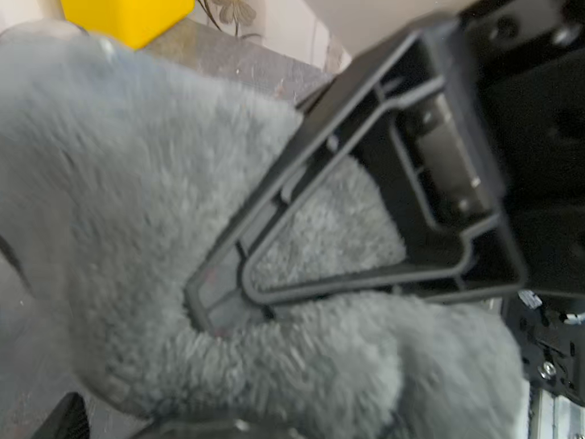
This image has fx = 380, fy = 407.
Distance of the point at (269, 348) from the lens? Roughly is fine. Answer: 3 in or so.
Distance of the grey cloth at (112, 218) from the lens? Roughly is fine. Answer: 3 in or so.
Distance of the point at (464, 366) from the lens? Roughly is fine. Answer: 3 in or so.
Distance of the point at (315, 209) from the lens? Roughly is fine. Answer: 3 in or so.
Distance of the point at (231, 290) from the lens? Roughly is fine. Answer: 3 in or so.
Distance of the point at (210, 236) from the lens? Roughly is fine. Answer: 3 in or so.
